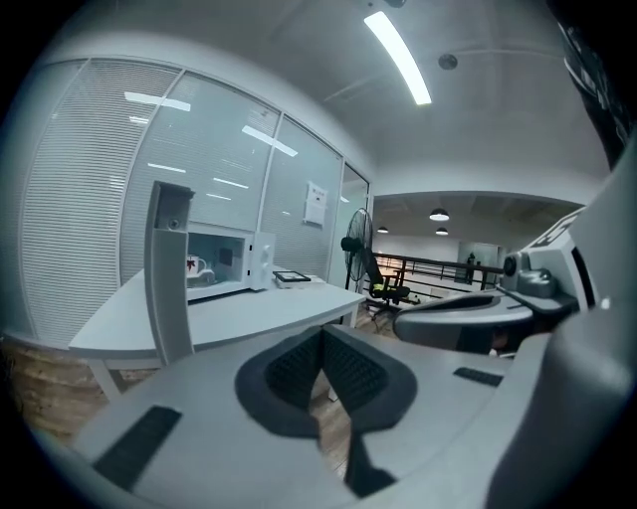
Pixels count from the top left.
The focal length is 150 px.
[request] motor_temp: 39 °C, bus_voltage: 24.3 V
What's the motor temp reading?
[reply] 39 °C
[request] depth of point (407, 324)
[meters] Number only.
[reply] 0.10
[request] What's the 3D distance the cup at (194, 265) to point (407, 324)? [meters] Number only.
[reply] 0.56
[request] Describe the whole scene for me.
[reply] The view is a fisheye shot of an indoor office-like space with glass partitions and blinds on the left. A white table holds an open microwave with a mug inside, and a standing fan and a chair are further back. The gripper, grey with black textured pads, fills the foreground, with other grey machinery on the right.
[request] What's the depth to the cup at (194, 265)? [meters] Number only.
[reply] 0.40
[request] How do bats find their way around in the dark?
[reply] Most bats use echolocation, making calls and listening for the echoes.
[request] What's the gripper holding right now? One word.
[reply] Nothing
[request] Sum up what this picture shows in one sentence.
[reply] A wrist-level fisheye view of a gripper in front of a white table with an open microwave on it, in a room with glass partitions.
